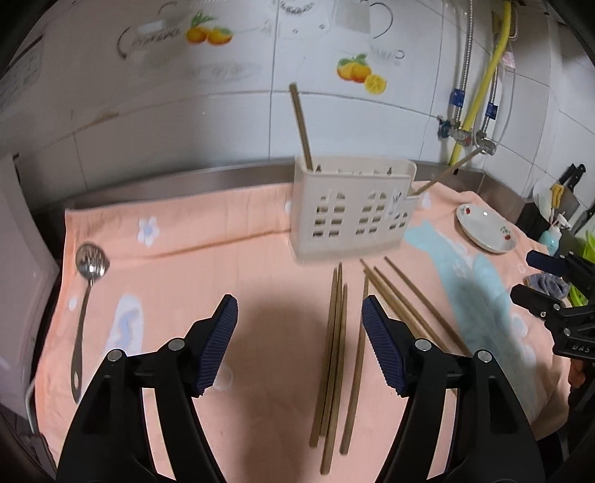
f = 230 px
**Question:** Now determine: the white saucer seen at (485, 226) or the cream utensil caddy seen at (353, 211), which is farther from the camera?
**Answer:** The white saucer is further.

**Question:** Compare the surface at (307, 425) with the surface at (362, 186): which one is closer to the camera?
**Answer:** Going with the surface at (307, 425).

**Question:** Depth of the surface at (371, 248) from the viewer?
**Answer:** About 34.5 cm from the camera.

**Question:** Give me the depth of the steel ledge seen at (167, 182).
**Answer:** Close to 28.7 cm.

